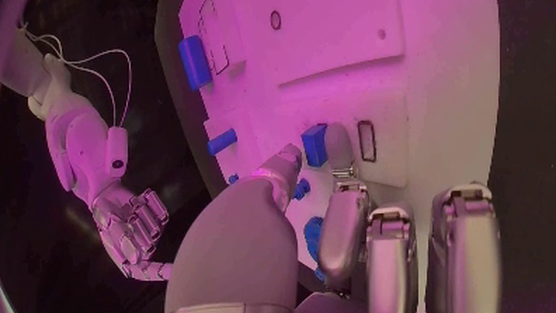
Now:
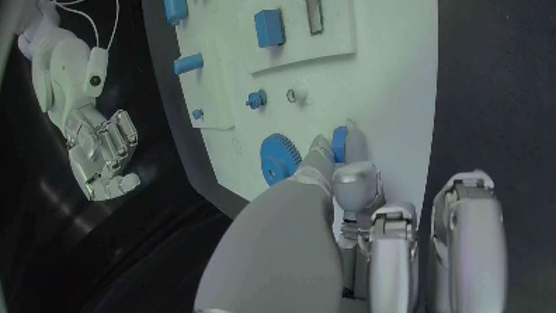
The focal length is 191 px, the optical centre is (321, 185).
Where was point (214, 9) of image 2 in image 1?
[244, 87]
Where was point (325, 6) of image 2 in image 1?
[378, 138]
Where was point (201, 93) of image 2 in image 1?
[236, 161]
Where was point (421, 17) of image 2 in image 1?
[473, 165]
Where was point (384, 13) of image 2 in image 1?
[437, 154]
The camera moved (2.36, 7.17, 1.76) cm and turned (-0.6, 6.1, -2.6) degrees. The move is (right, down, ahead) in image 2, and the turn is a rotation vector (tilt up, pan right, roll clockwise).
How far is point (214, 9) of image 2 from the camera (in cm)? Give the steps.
Match in image 1: (244, 87)
Lens distortion: too large to triangulate
Estimated depth ≈ 16.7 cm
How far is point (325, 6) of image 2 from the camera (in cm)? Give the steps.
Match in image 1: (378, 138)
Lens distortion: too large to triangulate
Estimated depth ≈ 10.7 cm
